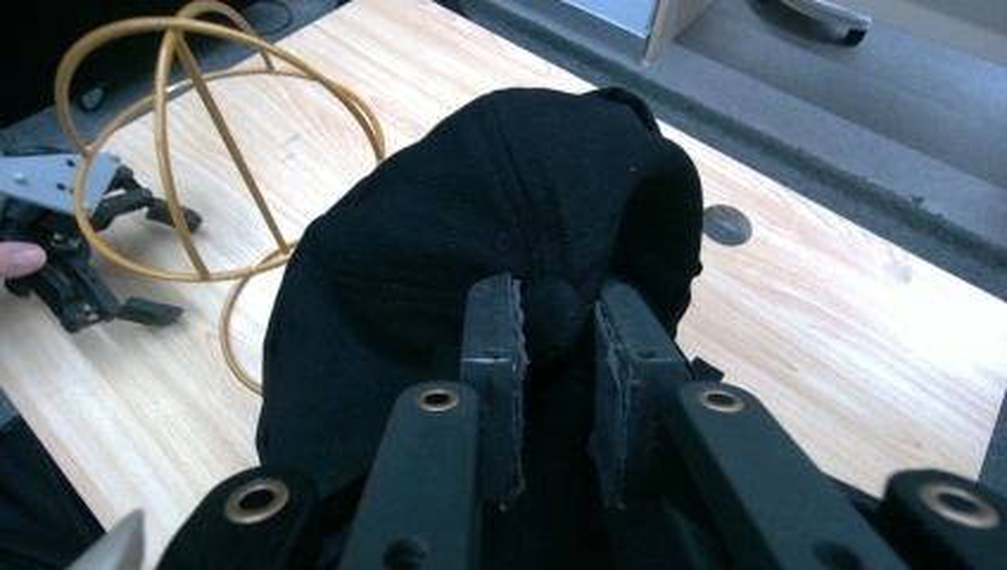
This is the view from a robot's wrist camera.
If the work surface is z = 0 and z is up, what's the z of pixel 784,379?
Pixel 784,379 is 0.0 inches above the work surface.
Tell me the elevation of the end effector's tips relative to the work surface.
The tool tip's height over the work surface is 11.1 inches.
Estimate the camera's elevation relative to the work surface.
The camera is 15.1 inches above the work surface.
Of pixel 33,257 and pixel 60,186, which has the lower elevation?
Of pixel 33,257 and pixel 60,186, pixel 33,257 is lower.
